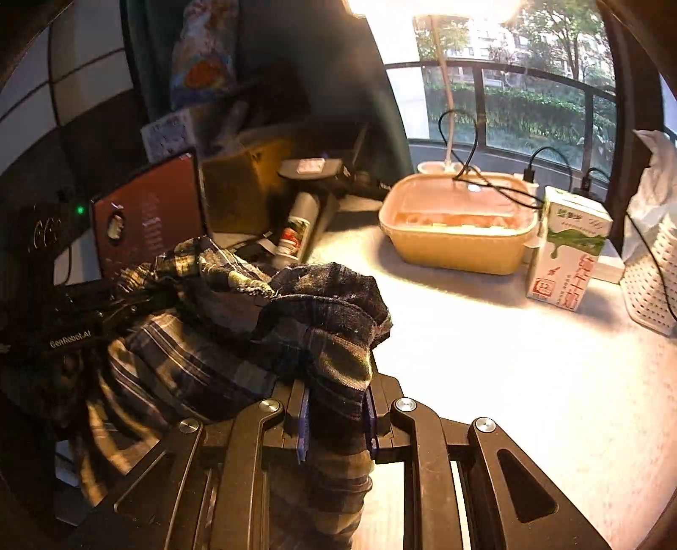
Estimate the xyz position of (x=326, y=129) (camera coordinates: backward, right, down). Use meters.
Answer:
(-0.304, -0.011, -0.215)

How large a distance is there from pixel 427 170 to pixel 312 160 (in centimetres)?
15.5

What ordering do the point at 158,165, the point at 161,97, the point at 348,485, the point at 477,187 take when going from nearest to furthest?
the point at 348,485 < the point at 477,187 < the point at 158,165 < the point at 161,97

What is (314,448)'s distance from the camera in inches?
3.55

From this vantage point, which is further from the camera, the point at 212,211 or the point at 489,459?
the point at 212,211

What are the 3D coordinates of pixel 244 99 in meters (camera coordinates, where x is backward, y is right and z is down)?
(-0.308, -0.141, -0.296)

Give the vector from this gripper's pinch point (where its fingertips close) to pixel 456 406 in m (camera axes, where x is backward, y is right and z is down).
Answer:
(-0.025, 0.084, 0.046)

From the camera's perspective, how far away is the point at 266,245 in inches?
11.84

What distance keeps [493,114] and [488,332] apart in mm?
1766

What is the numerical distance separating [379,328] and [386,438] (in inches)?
1.80

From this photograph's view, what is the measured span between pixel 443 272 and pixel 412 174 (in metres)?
0.131

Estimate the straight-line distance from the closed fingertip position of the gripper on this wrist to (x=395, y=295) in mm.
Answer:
133

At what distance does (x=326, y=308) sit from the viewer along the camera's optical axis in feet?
0.325

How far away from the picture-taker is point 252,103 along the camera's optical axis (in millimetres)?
310

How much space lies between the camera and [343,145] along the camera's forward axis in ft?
0.942

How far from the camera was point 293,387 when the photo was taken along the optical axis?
0.297ft

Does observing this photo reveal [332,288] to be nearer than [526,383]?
Yes

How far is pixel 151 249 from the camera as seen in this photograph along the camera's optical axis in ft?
0.994

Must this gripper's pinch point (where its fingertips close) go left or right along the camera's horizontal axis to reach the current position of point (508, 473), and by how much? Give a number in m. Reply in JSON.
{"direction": "right", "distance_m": 0.048}

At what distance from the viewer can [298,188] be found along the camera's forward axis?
0.928 ft

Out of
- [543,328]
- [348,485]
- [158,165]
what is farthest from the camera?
[158,165]

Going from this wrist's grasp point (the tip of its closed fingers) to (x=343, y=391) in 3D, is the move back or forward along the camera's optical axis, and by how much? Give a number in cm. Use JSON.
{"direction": "back", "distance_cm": 4.4}

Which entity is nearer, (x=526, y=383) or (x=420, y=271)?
(x=526, y=383)

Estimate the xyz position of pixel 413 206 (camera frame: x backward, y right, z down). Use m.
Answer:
(-0.253, 0.081, -0.086)

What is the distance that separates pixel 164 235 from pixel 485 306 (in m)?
0.397

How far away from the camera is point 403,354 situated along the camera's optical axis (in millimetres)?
195

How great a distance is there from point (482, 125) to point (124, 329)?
6.198 ft
